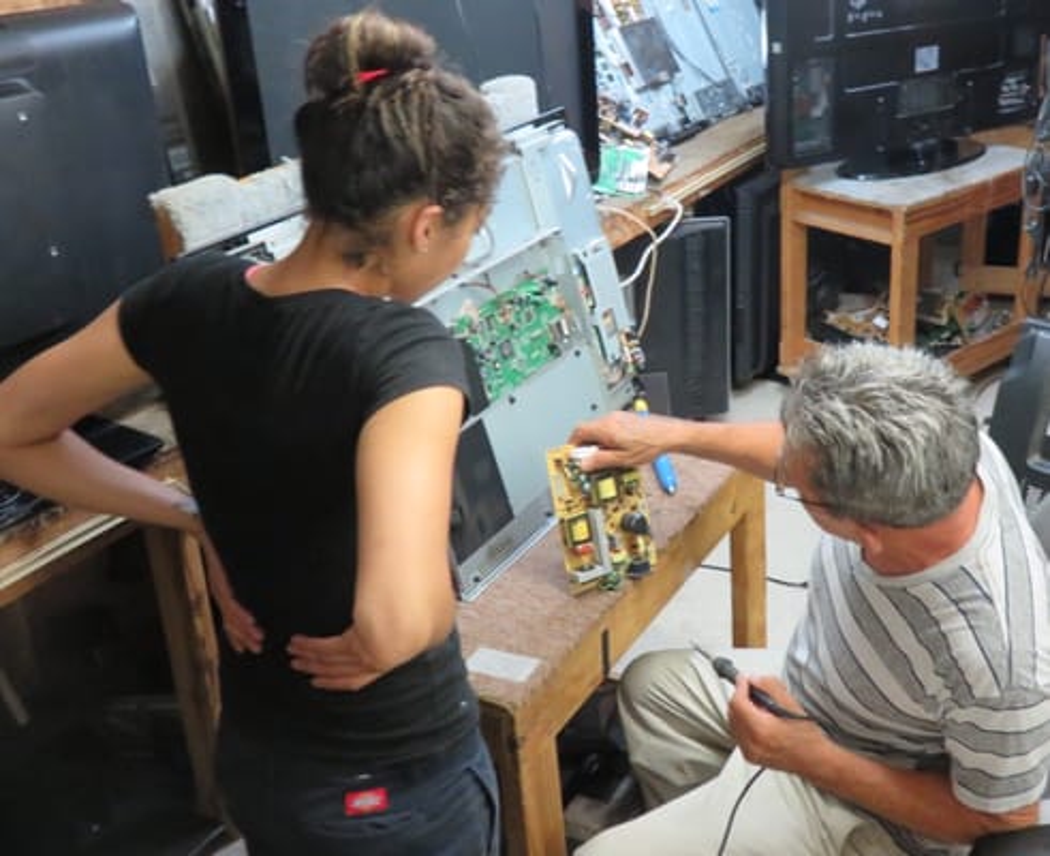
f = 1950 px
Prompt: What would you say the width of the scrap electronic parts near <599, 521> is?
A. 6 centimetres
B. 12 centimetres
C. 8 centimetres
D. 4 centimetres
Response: B. 12 centimetres

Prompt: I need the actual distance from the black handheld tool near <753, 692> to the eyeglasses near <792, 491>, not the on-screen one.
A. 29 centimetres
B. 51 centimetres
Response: A. 29 centimetres

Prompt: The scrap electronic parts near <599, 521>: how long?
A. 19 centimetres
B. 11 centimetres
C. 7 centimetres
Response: A. 19 centimetres

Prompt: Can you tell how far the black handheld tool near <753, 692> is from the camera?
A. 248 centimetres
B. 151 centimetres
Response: A. 248 centimetres

